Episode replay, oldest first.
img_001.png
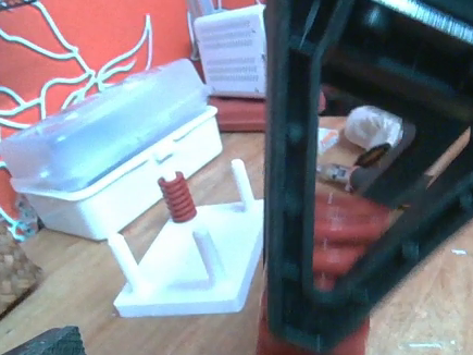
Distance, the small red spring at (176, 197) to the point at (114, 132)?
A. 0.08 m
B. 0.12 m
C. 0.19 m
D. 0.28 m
B.

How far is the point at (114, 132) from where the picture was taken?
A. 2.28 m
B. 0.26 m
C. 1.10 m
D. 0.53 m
D.

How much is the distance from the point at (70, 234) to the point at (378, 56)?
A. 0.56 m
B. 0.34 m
A.

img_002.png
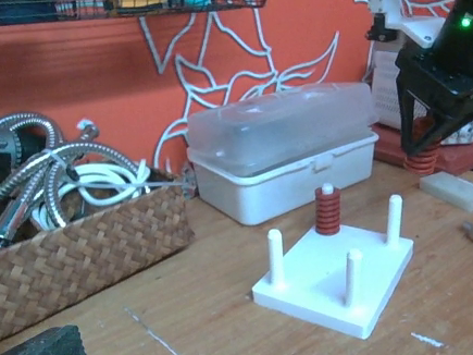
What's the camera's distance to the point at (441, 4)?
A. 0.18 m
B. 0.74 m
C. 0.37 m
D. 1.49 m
B.

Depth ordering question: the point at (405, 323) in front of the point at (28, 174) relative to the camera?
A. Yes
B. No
A.

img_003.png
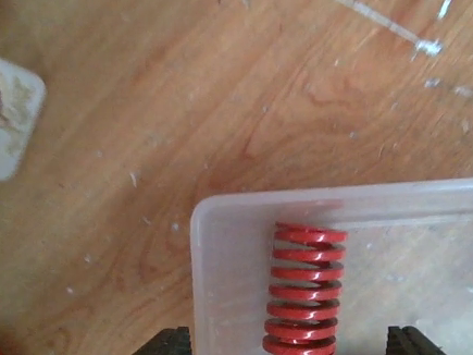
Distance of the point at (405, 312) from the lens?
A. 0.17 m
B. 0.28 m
A.

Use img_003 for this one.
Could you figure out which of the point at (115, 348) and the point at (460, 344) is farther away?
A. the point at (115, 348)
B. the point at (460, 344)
A.

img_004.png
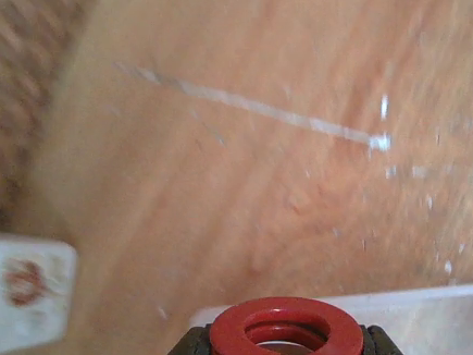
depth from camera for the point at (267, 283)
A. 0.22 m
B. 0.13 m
A.

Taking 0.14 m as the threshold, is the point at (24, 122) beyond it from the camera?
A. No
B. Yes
B.

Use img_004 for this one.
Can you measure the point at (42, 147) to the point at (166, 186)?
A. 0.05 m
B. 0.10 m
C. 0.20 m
B.

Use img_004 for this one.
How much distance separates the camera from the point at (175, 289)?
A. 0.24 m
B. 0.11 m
A.

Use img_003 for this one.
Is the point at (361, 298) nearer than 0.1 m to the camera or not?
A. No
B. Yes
A.

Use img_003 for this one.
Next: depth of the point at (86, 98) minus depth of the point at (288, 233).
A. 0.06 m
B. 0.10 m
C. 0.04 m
A.

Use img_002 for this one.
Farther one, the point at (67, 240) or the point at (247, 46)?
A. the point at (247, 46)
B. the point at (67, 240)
A.

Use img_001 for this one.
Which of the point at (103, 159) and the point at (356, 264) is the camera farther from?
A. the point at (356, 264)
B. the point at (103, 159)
B.

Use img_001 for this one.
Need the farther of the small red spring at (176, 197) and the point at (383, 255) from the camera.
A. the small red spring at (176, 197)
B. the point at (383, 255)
A.

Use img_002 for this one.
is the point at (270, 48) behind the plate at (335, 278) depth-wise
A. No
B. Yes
B.

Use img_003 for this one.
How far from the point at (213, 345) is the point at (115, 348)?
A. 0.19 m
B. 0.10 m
B.

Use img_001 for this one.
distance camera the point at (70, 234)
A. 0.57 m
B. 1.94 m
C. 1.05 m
A.

